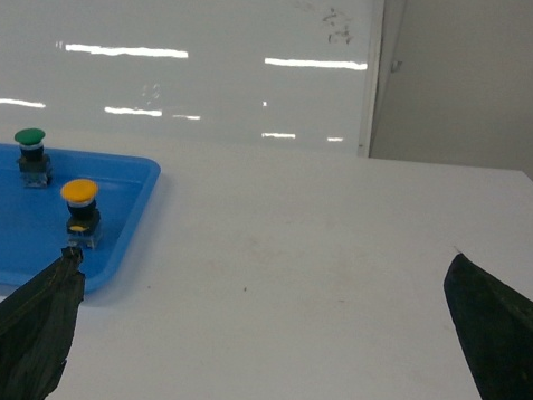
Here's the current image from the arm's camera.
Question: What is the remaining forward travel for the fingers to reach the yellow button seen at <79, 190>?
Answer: 32.2 cm

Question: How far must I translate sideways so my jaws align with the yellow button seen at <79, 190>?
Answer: Left by 16.5 cm

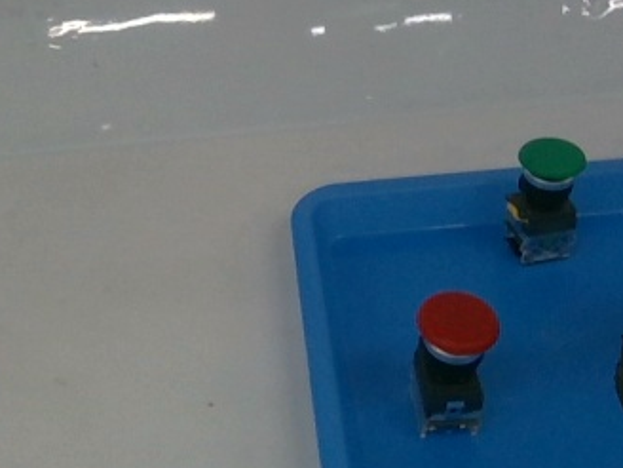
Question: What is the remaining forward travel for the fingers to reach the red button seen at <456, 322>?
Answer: 20.2 cm

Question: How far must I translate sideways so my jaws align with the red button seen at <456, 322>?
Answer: Right by 9.4 cm

